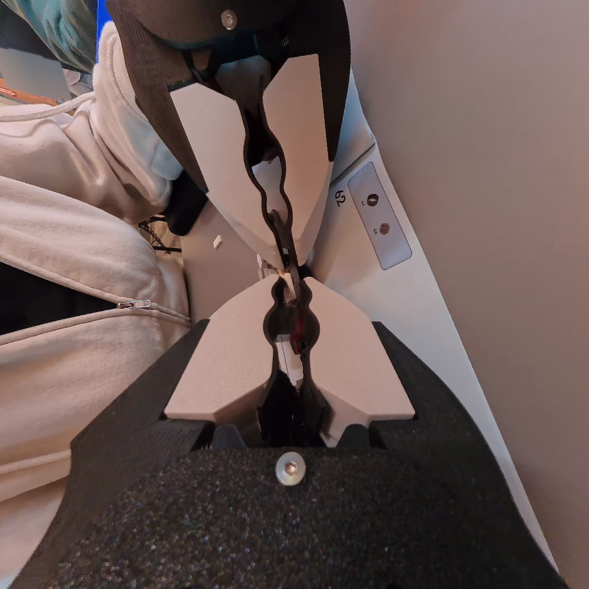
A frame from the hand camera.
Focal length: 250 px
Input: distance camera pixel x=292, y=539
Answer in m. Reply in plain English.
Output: Looks like 0.041 m.
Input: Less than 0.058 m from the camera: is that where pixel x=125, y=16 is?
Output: nope
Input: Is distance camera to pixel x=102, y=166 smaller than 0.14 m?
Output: nope
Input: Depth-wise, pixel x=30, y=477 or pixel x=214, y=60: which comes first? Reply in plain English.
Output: Pixel x=214, y=60 is closest.
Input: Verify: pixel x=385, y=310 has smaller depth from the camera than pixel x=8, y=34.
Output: yep
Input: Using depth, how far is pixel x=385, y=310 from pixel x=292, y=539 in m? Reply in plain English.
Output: It's about 0.103 m.
